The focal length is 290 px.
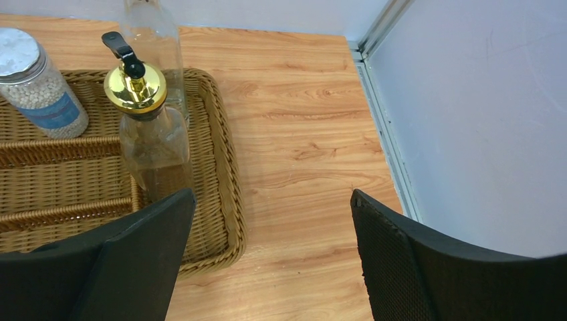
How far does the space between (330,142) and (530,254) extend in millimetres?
331

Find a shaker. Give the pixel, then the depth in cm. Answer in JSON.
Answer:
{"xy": [37, 80], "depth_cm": 29.0}

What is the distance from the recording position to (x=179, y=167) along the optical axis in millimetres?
256

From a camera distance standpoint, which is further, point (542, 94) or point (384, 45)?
point (384, 45)

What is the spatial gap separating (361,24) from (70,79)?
1.801 feet

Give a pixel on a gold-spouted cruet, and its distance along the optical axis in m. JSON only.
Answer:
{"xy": [144, 127], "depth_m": 0.199}

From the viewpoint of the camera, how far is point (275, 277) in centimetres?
41.3

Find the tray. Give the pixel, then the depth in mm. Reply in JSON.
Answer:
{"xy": [212, 194], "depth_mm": 423}

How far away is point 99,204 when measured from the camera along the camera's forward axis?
1.099 ft

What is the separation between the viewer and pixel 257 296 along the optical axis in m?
0.397

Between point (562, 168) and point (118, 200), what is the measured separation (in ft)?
1.795

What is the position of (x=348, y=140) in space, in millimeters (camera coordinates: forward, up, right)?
(539, 35, 127)

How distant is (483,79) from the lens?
0.438 metres

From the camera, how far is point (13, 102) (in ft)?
1.003

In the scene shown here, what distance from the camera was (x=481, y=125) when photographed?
447mm

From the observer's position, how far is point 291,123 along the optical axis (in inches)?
20.42

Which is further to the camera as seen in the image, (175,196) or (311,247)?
(311,247)

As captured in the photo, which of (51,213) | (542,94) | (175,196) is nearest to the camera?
(175,196)

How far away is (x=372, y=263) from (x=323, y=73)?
52.3 centimetres

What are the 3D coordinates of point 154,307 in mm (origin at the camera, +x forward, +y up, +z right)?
(106, -55, -47)
